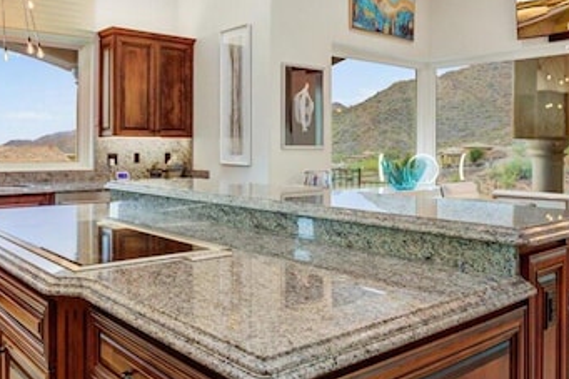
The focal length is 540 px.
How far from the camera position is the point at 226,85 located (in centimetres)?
526

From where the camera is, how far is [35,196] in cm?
431

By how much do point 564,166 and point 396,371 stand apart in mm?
5606

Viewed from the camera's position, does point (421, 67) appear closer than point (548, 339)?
No

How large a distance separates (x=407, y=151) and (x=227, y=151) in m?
2.60

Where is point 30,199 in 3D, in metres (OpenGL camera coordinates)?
(-2.16, -0.09, -4.29)

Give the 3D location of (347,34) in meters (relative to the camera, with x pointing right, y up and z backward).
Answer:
(0.63, 1.61, -5.62)

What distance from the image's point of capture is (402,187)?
4998 millimetres

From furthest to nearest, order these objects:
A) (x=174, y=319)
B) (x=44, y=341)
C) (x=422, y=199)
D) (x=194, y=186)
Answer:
(x=194, y=186) → (x=422, y=199) → (x=44, y=341) → (x=174, y=319)

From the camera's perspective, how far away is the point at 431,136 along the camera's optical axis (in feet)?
22.9

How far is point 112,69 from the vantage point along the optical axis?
492cm

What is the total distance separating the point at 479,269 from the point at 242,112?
3.80 metres

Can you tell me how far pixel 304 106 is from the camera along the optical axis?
17.0ft

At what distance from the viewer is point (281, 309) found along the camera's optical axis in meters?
1.17

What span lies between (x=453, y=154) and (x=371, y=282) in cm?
574

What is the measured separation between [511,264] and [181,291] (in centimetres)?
87

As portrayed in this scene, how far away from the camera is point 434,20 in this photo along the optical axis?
266 inches

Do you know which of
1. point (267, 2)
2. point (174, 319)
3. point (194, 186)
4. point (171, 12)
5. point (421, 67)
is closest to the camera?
point (174, 319)

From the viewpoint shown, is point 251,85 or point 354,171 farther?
point 354,171

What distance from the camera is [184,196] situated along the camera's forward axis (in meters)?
2.43

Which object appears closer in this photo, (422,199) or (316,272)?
(316,272)

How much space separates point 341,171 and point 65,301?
481 cm

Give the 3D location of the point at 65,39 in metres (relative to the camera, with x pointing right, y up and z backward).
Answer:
(-2.16, 1.48, -4.93)
